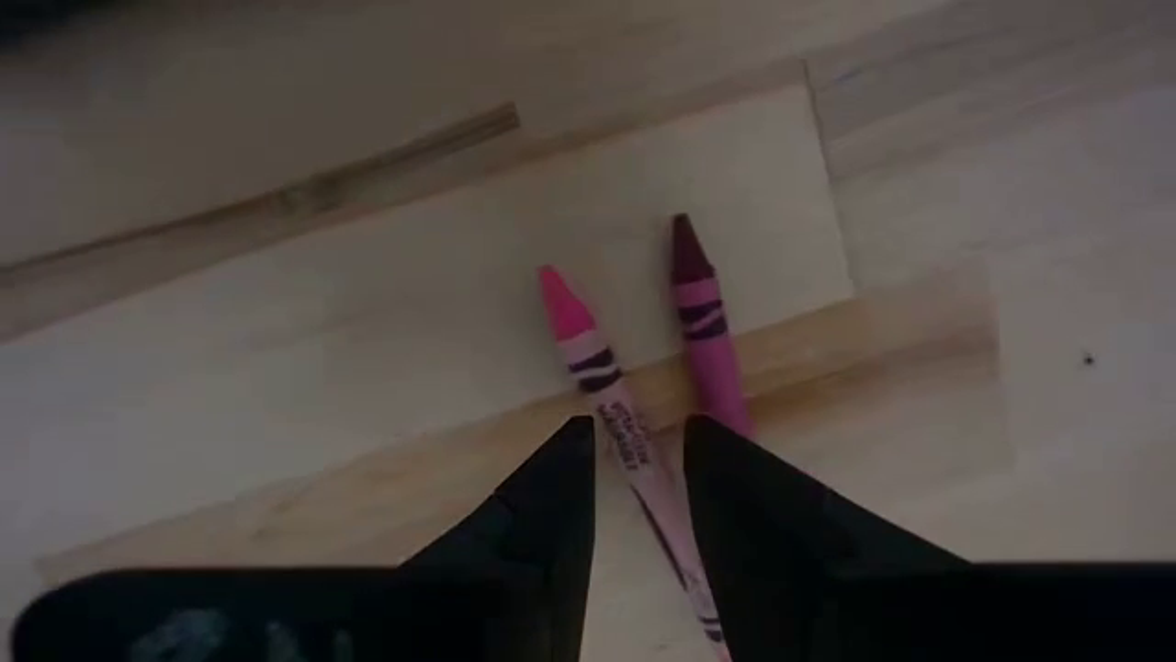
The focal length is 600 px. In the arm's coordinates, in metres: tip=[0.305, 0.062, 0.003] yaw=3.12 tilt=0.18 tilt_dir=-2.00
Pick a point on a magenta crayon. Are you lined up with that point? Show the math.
Magenta crayon: at (590, 359)
Going straight down, the gripper lands at: (641, 427)
Error right in the image ≈ -0.010 m
Error up in the image ≈ 0.014 m
Image right, in the arm's axes = (cos(yaw), sin(yaw)) = (cos(3.12), sin(3.12)) = (-1.000, 0.022)
Image up, in the arm's axes = (-sin(yaw), cos(yaw)) = (-0.022, -1.000)
Move = error right · image right + error up · image up = -0.010 · (-1.000, 0.022) + 0.014 · (-0.022, -1.000) = (0.010, -0.014) m
Goal = tip + move = (0.305, 0.062) + (0.010, -0.014) = (0.315, 0.048) m
Length of the move = √(0.010² + (-0.014)²) = 0.017 m
Lined up (within 0.02 m)? 0.017 < 0.02, so yes
